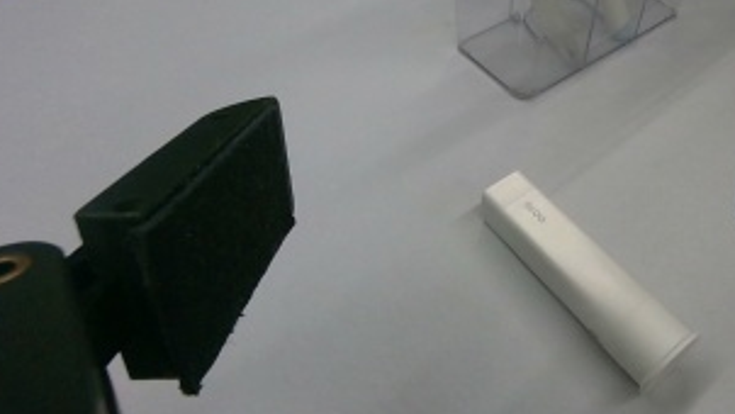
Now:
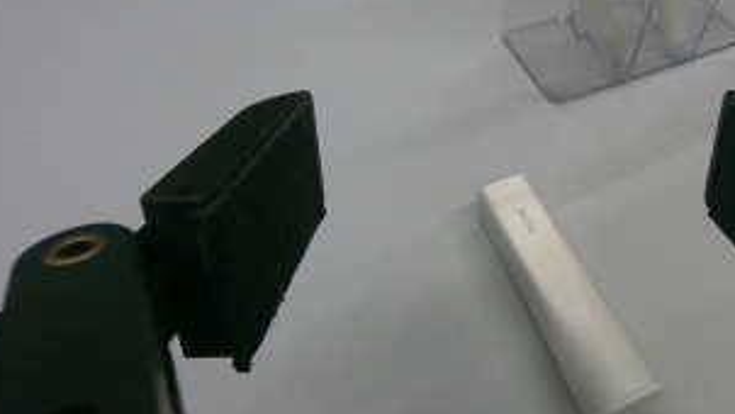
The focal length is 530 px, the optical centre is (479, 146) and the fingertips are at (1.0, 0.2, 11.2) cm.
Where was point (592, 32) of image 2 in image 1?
[546, 28]
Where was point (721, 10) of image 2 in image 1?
out of view
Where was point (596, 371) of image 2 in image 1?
[637, 335]
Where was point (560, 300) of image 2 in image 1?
[588, 279]
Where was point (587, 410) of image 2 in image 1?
[636, 374]
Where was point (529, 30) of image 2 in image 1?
[484, 35]
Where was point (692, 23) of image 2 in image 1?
[631, 7]
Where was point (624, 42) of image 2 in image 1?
[576, 33]
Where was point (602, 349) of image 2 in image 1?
[636, 314]
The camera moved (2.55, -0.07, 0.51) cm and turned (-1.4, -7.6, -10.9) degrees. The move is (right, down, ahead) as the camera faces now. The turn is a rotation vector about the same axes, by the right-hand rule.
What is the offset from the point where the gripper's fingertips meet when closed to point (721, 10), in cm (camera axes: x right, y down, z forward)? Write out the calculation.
In image 1: out of view, so can't triangulate
Depth ≈ 25.8 cm
Right of the camera = (x − centre x) × depth ÷ focal length = (721 − 479) × 25.8 ÷ 530 = 11.8 cm
Down from the camera = (y − centre y) × depth ÷ focal length = (10 − 146) × 25.8 ÷ 530 = -6.6 cm
From the fingertips = (right, down, depth) − fingertips = (11.8, -6.6, 25.8) − (1.0, 0.2, 11.2) = (10.8, -6.8, 14.6) cm
If I closed now, would that point be between the fingertips? no
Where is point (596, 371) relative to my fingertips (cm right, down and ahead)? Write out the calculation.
In image 1: (637, 335)
Lens distortion: small
With the camera's turn undone = (637, 335) rotated by (1.4, 7.6, 10.9) degrees = (675, 363)
Disparity in x = 675 − 596 = 79 px
Pixels from centre = 675 − 479 = 196 px
Depth = (focal length × move right − pixels from centre × move ahead) ÷ disparity = (530 × 2.55 − 196 × 0.51) ÷ 79 = (1351.5 − 99.96) ÷ 79 = 1251.54 ÷ 79 = 15.8 cm
Right of the camera = (x − centre x) × depth ÷ focal length = (596 − 479) × 15.8 ÷ 530 = 3.5 cm
Down from the camera = (y − centre y) × depth ÷ focal length = (371 − 146) × 15.8 ÷ 530 = 6.7 cm
From the fingertips = (right, down, depth) − fingertips = (3.5, 6.7, 15.8) − (1.0, 0.2, 11.2) = (2.5, 6.5, 4.6) cm
If I closed now, would that point be between the fingertips? no
